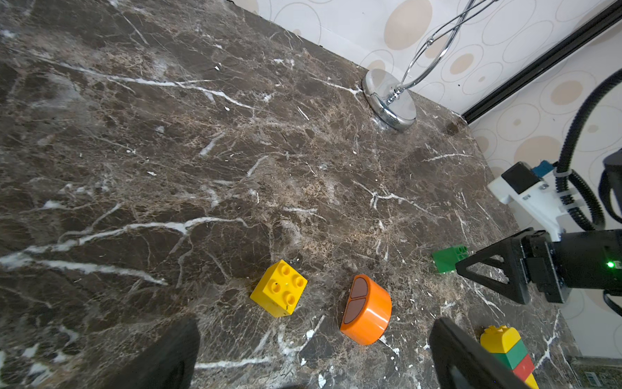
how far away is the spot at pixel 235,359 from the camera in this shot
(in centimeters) It's 19.4 centimeters away.
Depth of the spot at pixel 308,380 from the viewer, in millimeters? I'd say 215 millimeters.
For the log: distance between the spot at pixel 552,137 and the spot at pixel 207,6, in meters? Around 0.869 meters, point to point.
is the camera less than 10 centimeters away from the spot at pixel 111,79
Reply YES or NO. NO
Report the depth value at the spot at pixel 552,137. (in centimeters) 63.4 centimeters, roughly.
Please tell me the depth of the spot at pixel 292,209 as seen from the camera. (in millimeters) Close to 285 millimeters.
